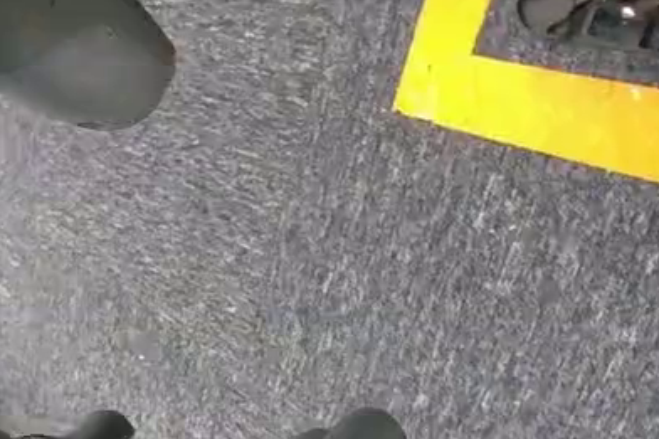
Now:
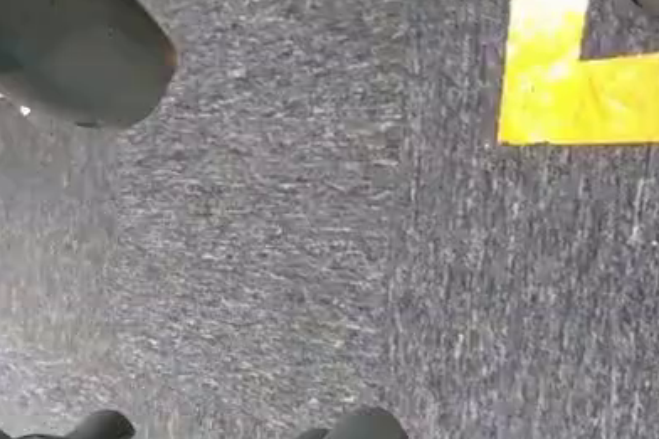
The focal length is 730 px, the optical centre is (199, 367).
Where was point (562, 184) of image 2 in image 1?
[434, 161]
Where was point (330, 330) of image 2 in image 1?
[224, 244]
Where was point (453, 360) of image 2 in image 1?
[320, 294]
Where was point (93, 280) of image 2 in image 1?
[18, 145]
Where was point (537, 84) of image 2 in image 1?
[433, 65]
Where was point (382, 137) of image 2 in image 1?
[299, 76]
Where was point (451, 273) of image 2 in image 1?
[333, 217]
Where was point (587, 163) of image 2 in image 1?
[457, 149]
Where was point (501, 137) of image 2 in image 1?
[396, 105]
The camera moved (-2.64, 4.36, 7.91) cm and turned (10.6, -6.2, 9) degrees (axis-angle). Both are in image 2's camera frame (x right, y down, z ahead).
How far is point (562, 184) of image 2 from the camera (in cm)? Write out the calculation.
Same point in image 1: (434, 161)
Lens distortion: small
With the camera's turn undone = (434, 161) rotated by (-10.6, 6.2, -9) degrees = (488, 256)
Shift in x = 488 − 562 = -74 px
Pixels from centre = 488 − 199 = 289 px
Depth = (focal length × move right − pixels from centre × move ahead) / shift = (730 × (-2.64) − 289 × 7.91) / (-74) = (-1927.2 − 2285.99) / (-74) = -4213.19 / (-74) = 56.9 cm
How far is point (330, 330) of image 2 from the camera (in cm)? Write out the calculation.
Same point in image 1: (224, 244)
Lens distortion: small
With the camera's turn undone = (224, 244) rotated by (-10.6, 6.2, -9) degrees = (294, 371)
Shift in y = 371 − 330 = 41 px
Pixels from centre = 371 − 367 = 4 px
Depth = (focal length × move down − pixels from centre × move ahead) / shift = (730 × 4.36 − 4 × 7.91) / 41 = (3182.8 − 31.64) / 41 = 3151.16 / 41 = 76.9 cm
